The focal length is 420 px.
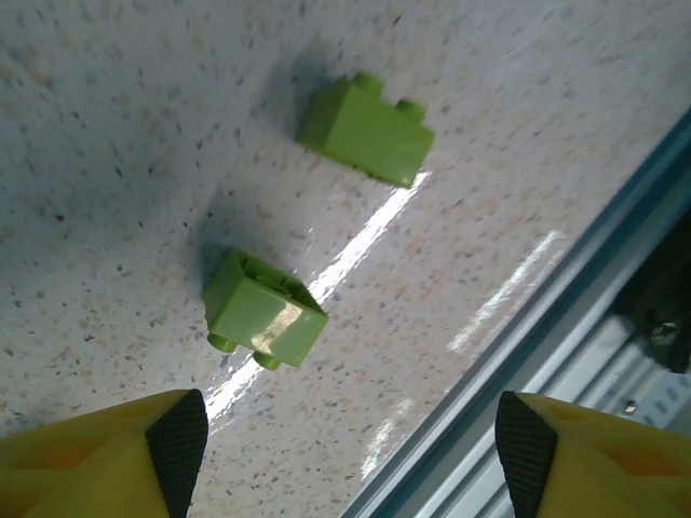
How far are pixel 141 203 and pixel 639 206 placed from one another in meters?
0.241

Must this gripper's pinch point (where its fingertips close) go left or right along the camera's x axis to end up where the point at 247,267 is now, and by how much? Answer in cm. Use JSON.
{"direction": "left", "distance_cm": 3.4}

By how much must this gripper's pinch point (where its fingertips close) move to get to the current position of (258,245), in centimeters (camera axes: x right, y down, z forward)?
(-3.2, -3.9, 5.6)

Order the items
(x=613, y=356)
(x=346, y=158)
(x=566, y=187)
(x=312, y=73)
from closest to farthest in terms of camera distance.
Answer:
(x=346, y=158), (x=312, y=73), (x=566, y=187), (x=613, y=356)

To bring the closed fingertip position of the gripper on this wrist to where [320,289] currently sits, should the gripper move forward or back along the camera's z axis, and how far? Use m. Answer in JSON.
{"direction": "forward", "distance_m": 0.069}

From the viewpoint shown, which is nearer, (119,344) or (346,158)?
(346,158)

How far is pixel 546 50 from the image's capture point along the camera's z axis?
166 millimetres

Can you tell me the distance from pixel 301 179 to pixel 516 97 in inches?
3.70

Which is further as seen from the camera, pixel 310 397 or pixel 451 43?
pixel 310 397

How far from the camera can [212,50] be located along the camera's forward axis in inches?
4.98

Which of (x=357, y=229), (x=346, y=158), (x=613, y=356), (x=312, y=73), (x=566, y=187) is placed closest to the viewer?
(x=346, y=158)

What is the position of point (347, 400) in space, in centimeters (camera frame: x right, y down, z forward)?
(0.1, 6.2, 18.2)

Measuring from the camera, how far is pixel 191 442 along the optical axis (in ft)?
0.278

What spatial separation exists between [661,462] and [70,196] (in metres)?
0.153

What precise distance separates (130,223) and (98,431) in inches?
3.13

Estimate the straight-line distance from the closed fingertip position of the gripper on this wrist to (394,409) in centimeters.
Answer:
10.7

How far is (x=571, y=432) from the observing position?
70 millimetres

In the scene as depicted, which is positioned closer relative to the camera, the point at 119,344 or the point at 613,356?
the point at 119,344

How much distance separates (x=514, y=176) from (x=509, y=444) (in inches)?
4.85

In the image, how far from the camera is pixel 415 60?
0.489ft

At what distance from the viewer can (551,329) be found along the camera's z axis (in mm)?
226

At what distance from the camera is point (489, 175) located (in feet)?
0.570

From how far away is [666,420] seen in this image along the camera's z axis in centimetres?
27.4

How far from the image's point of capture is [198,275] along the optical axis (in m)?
0.144

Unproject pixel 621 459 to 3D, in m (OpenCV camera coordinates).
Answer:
(0.046, 0.033, 0.069)

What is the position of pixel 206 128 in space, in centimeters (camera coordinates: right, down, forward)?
(-4.4, -4.1, 13.2)

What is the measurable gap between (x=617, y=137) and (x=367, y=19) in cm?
13.1
